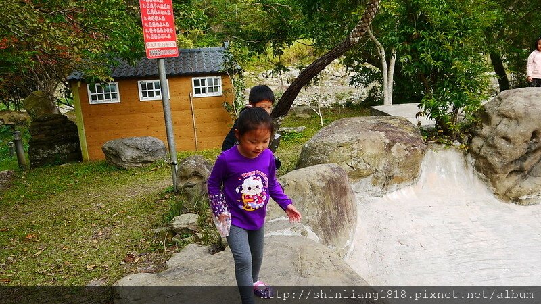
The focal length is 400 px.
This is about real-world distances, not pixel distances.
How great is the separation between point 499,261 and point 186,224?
4.22 m

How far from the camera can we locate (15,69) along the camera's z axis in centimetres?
800

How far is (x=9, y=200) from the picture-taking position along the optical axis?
8266 millimetres

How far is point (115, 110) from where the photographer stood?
456 inches

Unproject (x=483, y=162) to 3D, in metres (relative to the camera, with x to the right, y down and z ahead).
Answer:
(3.53, 0.17, 6.61)

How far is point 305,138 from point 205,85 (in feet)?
11.0

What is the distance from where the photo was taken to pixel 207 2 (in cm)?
1775

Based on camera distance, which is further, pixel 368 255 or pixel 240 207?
pixel 368 255

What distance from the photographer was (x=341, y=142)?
20.8 ft

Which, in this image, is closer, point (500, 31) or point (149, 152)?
point (149, 152)

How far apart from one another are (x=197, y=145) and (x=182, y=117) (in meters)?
0.93

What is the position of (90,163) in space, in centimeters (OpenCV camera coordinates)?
(-508, 32, 1126)

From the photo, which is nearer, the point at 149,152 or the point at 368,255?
the point at 368,255

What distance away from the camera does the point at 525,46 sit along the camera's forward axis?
13164mm

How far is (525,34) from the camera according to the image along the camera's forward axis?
12.7 m

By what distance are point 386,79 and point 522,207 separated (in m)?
6.64

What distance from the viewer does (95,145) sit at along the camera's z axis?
1170cm

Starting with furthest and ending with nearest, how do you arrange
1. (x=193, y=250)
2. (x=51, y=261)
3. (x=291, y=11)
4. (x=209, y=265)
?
(x=291, y=11)
(x=51, y=261)
(x=193, y=250)
(x=209, y=265)

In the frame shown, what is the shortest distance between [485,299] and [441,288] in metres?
0.48

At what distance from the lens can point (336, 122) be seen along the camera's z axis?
7.11 metres

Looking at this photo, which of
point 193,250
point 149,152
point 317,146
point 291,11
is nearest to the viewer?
point 193,250

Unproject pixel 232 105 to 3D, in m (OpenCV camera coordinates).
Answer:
(-1.11, -1.39, 11.78)

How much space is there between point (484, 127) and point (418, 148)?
1.23 metres
